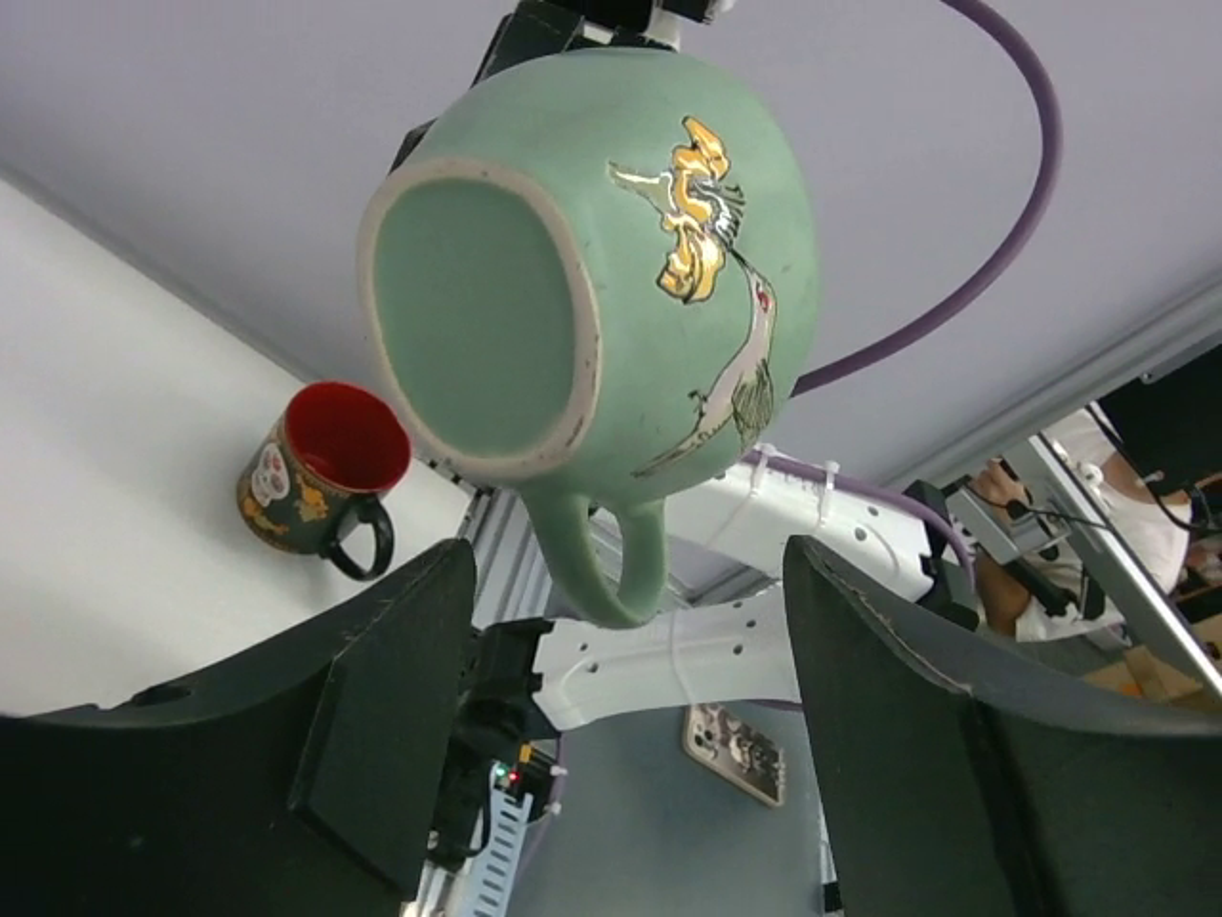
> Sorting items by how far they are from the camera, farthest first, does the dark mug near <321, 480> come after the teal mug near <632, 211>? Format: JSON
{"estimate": "no"}
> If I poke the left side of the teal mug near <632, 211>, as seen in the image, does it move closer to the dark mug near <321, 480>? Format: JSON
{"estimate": "no"}
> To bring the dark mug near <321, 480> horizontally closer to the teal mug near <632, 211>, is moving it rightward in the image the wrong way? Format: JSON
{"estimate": "no"}
